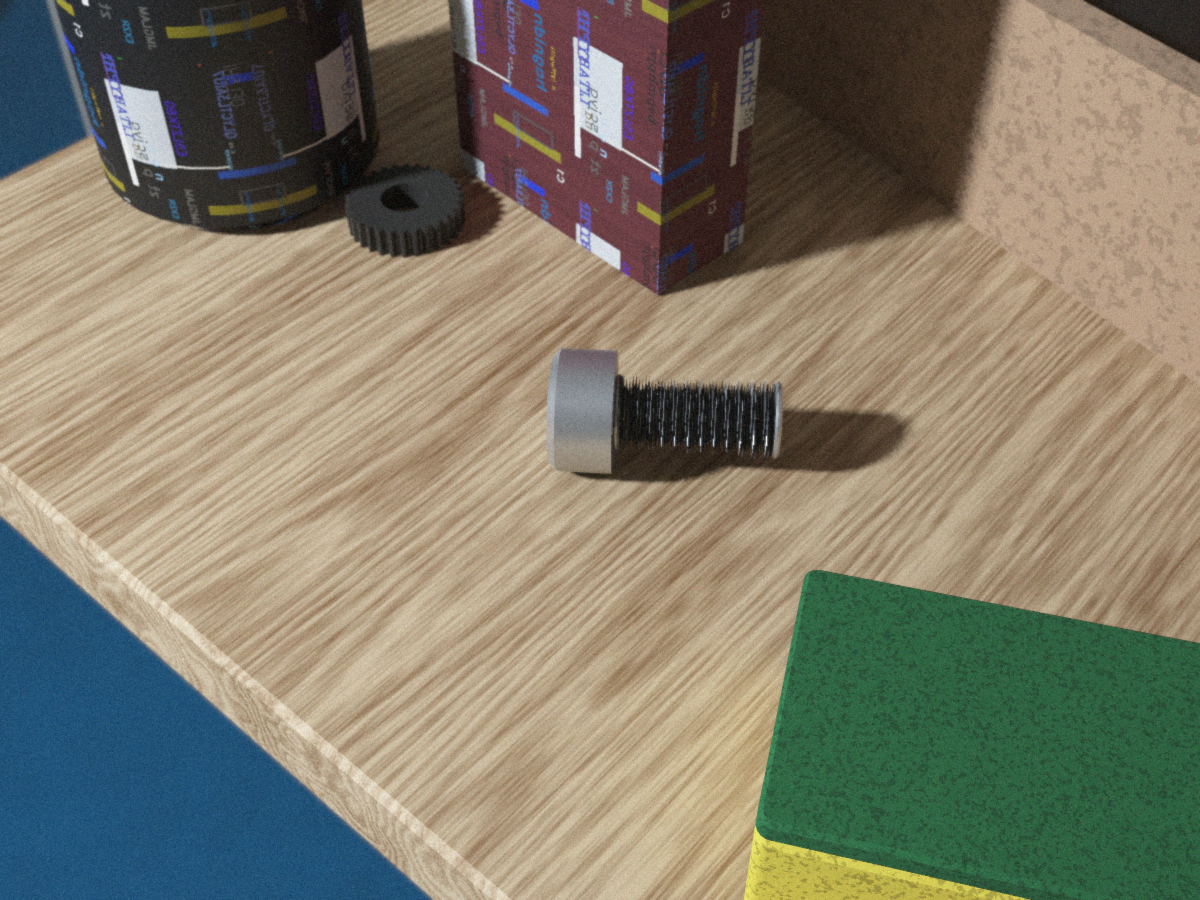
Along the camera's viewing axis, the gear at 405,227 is 422 mm out.
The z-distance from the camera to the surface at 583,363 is 348 mm.
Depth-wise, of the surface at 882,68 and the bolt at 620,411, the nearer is the bolt at 620,411.
